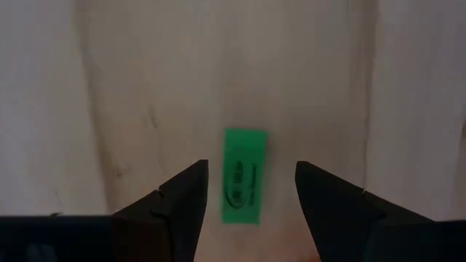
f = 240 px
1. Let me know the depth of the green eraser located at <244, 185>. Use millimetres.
124 millimetres, roughly.
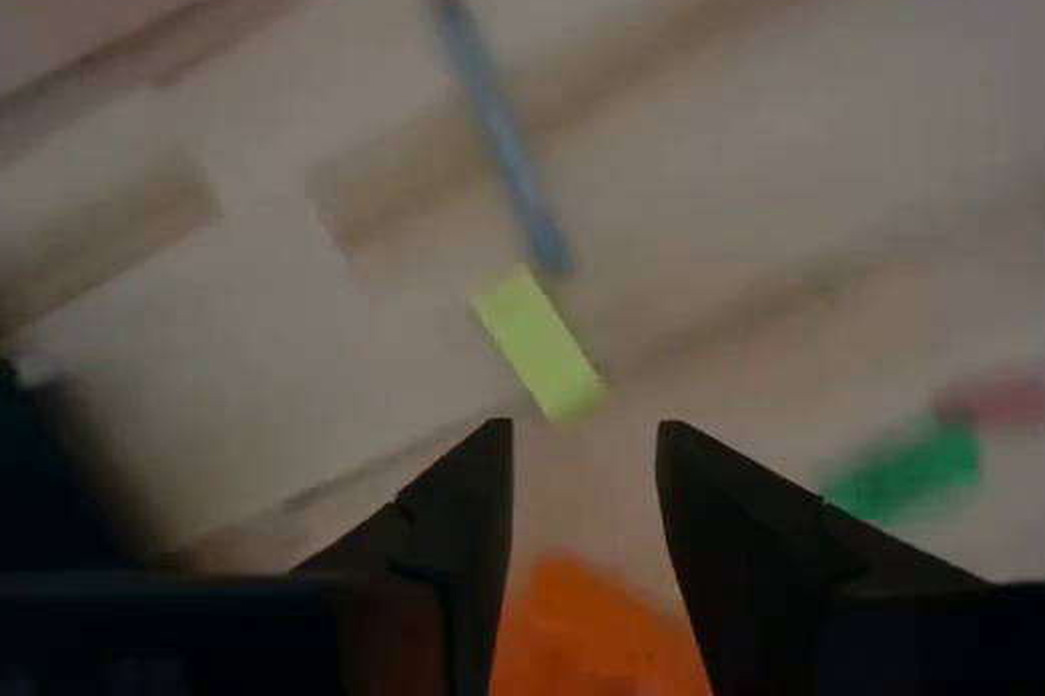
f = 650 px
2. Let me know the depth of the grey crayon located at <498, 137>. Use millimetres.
192 millimetres, roughly.
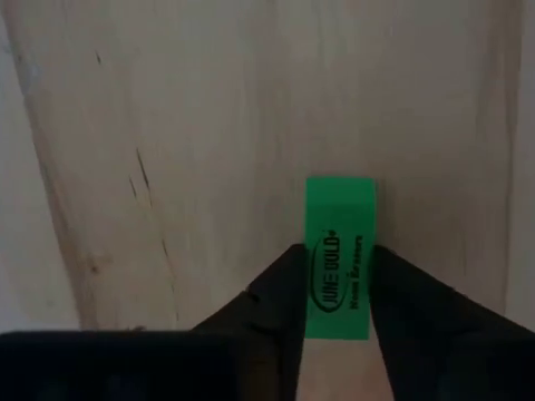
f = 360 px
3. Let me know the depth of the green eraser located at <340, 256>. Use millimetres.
94 millimetres, roughly.
